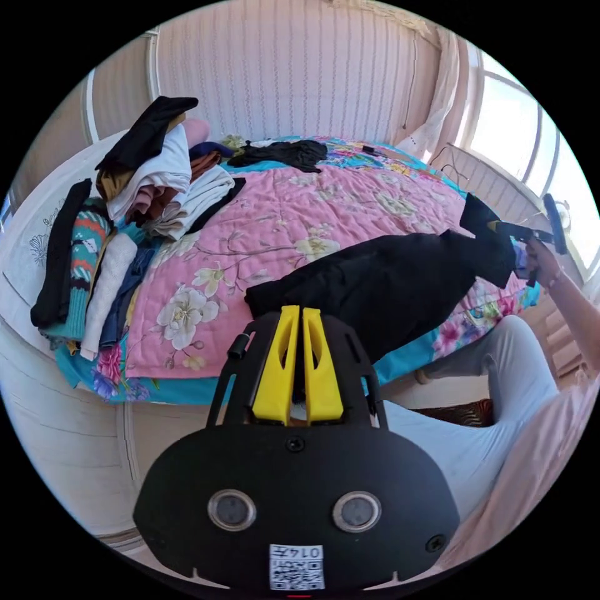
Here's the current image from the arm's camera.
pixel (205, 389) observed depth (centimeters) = 34
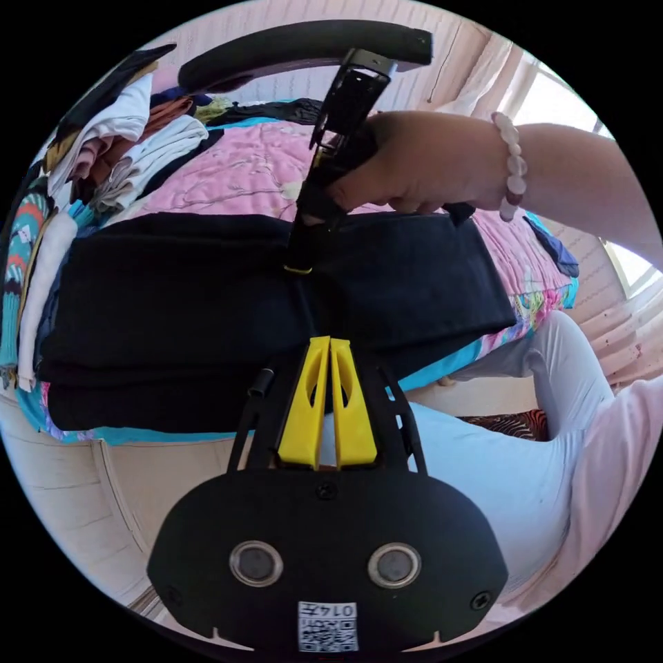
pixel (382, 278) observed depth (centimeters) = 23
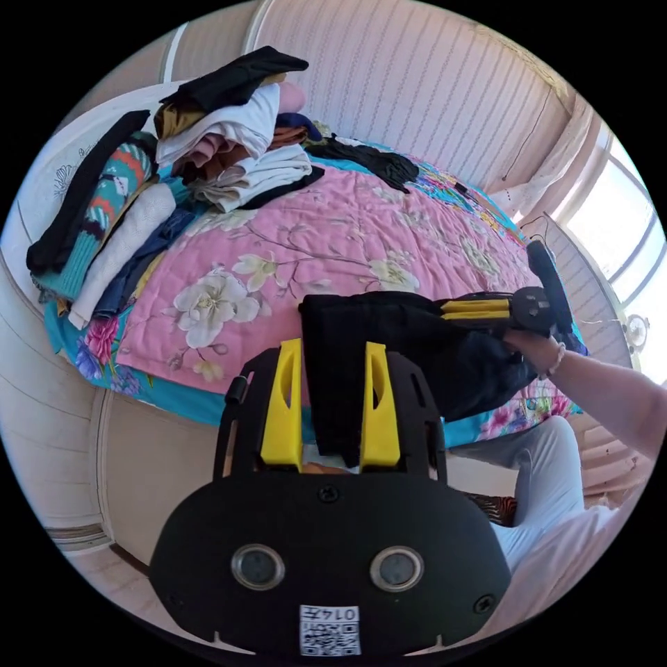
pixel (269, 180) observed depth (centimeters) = 45
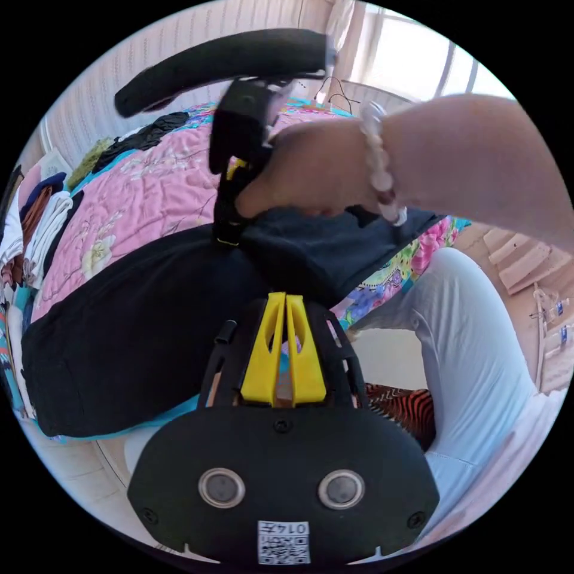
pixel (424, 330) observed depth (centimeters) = 34
